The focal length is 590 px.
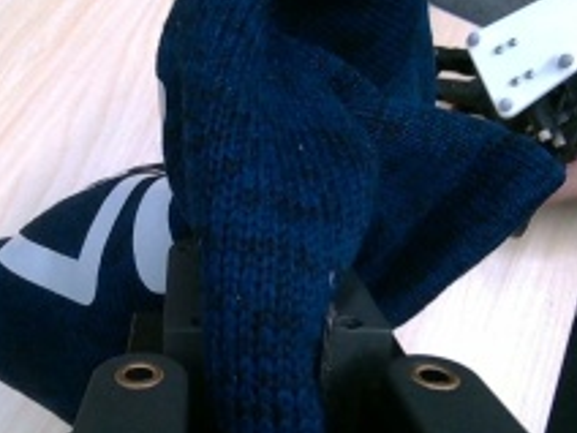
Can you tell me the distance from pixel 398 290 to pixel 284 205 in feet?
0.243

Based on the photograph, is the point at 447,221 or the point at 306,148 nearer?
the point at 306,148

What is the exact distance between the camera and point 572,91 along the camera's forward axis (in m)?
0.340

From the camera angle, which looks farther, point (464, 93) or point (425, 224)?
point (464, 93)

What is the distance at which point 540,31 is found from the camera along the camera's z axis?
1.089 feet

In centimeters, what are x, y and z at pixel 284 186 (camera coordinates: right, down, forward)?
(-0.1, -0.4, 8.9)

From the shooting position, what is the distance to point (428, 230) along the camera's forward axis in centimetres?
14.7

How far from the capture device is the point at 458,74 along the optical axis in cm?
40.5

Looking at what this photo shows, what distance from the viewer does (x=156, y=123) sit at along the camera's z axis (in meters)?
0.421

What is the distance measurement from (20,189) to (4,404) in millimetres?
142

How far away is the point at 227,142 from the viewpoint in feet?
0.296

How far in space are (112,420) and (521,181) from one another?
0.107 m

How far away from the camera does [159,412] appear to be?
0.209 feet

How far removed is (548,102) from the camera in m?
0.342

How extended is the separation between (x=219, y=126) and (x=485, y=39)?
291 mm

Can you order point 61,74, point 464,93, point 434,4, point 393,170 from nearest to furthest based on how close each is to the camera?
point 393,170
point 464,93
point 61,74
point 434,4

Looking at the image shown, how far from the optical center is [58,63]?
1.399 feet

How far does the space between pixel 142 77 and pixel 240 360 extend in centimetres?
39.4

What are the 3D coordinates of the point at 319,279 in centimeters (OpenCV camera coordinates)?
(0.4, 0.9, 8.3)

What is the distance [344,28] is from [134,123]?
0.998ft

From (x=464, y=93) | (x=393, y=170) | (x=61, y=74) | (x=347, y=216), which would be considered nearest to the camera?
(x=347, y=216)

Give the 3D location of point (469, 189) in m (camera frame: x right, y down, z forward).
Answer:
(0.040, -0.006, 0.142)

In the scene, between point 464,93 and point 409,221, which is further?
point 464,93
